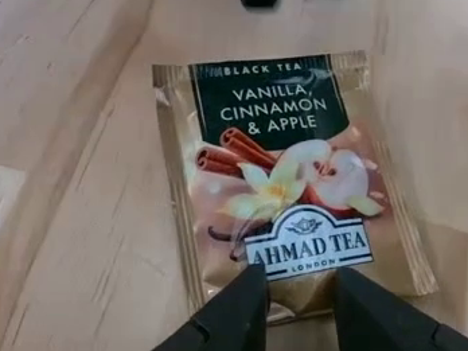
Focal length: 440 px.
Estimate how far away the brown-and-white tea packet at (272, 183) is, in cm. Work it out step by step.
Real span ≈ 4.8 cm
Endpoints: (174, 200), (389, 165)
Span in pixels = √((389 - 174)² + (200 - 165)²) = 218 px
Distance from the camera = focal length × real span / span in pixels = 440 × 4.8 / 218 = 9.7 cm
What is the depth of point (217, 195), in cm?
9.0
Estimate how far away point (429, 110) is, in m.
0.106
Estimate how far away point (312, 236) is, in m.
0.089
